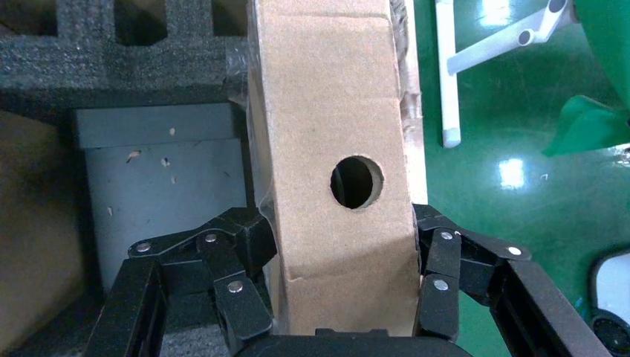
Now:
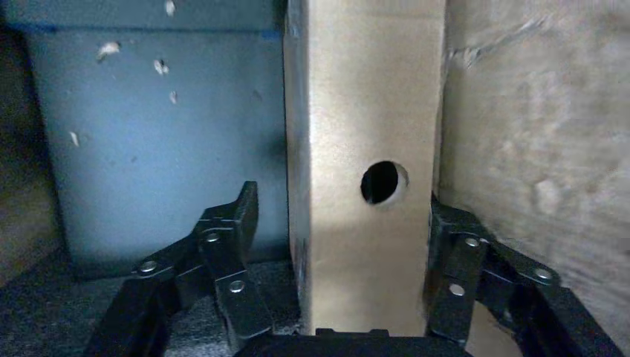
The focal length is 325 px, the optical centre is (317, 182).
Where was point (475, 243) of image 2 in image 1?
on the gripper
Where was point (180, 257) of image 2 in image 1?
on the gripper
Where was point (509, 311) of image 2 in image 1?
on the gripper
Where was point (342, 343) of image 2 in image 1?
on the gripper
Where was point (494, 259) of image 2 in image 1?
on the gripper
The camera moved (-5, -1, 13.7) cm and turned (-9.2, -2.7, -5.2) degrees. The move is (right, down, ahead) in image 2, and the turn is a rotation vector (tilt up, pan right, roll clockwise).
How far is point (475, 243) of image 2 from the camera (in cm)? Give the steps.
In image 1: it moves with the camera, so can't triangulate
Depth by eye: about 11.1 cm
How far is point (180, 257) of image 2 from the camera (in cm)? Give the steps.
In image 1: it moves with the camera, so can't triangulate
Depth by eye: about 10.4 cm
